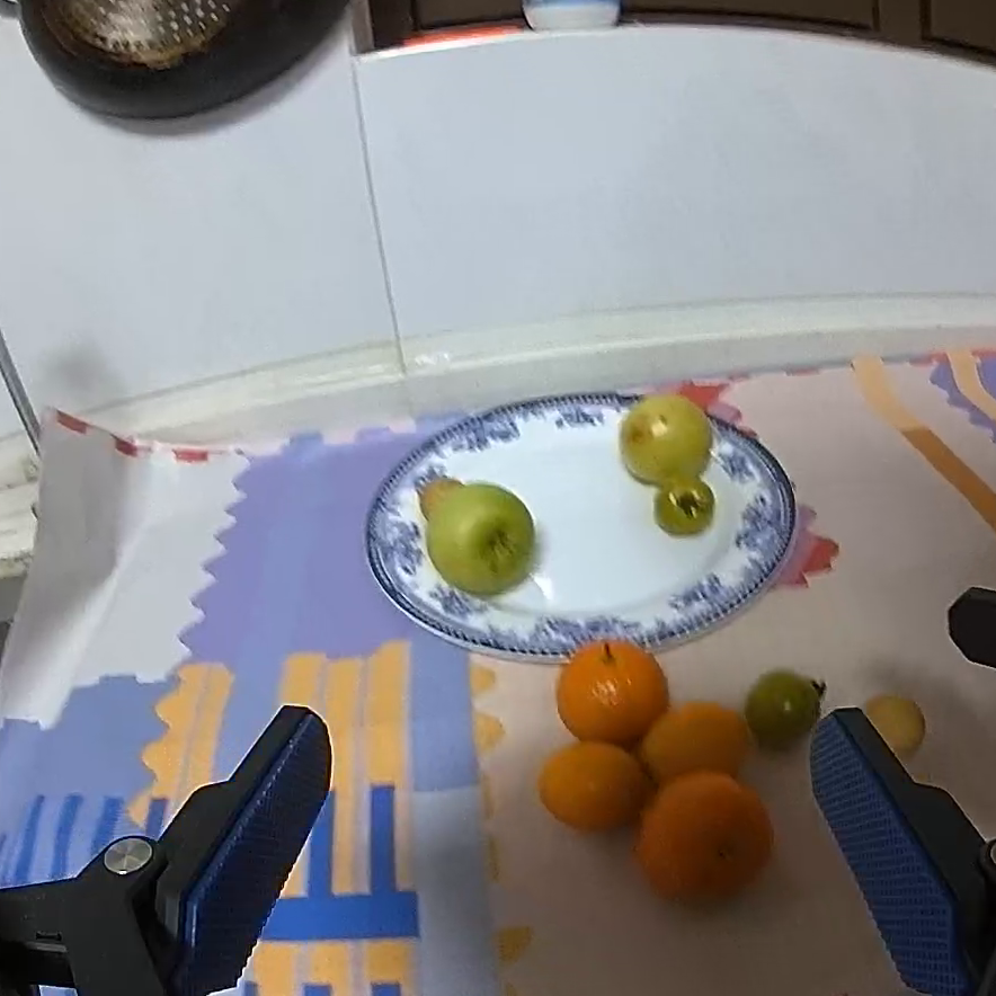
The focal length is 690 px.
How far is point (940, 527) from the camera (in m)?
0.333
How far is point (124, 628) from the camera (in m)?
0.316
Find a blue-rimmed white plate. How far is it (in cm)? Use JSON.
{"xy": [726, 593], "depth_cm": 29.1}
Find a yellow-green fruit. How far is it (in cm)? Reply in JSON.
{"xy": [666, 437], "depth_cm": 35.0}
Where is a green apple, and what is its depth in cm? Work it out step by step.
Position in the image: (480, 539)
Edges: (474, 481), (486, 598)
Apparent span = sqrt((486 - 474)**2 + (598 - 481)**2) = 118 px
Actual span ~ 5.1 cm
Depth = focal length * actual span / apparent span = 690 * 5.1 / 118 = 29.8 cm
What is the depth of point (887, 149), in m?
0.382
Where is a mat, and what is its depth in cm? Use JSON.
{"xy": [354, 891], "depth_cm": 20.4}
